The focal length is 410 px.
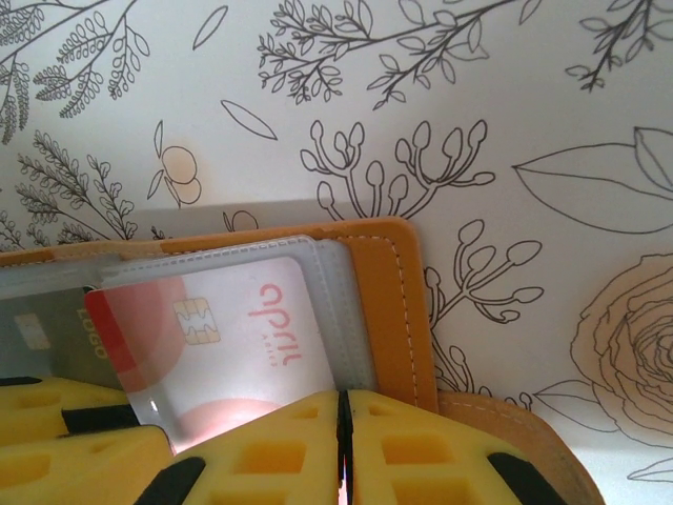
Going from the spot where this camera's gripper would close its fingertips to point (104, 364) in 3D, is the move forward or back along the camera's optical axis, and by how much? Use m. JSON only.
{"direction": "forward", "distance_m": 0.017}

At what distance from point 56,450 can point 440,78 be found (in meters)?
0.104

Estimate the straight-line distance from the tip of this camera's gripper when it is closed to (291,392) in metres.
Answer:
0.013

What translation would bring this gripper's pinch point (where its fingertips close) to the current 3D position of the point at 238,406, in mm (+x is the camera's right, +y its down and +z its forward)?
(-26, 2, 5)

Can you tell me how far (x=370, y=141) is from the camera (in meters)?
0.076

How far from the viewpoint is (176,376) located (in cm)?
9.8

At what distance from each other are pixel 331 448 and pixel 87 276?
0.076 meters

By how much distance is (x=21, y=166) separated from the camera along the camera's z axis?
0.367ft

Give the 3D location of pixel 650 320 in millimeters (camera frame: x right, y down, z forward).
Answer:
(54, 12, 70)

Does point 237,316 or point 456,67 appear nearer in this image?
point 456,67

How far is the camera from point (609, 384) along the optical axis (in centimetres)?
7.7

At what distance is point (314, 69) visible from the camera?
0.075m

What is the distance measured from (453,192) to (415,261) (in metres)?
0.015

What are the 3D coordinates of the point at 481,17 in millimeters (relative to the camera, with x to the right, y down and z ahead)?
(22, -37, 64)

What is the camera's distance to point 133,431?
0.312ft

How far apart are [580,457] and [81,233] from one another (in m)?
0.134

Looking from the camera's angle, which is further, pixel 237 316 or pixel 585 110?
pixel 237 316

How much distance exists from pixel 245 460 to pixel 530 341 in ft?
0.184

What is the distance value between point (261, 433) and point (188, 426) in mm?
44

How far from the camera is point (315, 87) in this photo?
76 mm

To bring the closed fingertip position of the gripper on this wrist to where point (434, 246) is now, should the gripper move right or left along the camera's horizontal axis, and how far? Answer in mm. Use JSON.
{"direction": "right", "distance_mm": 17}

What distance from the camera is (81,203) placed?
0.109 m

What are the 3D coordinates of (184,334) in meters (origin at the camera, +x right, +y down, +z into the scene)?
(-0.035, 0.019, 0.093)

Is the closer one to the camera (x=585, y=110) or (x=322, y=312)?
(x=585, y=110)

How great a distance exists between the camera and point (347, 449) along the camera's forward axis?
80 mm
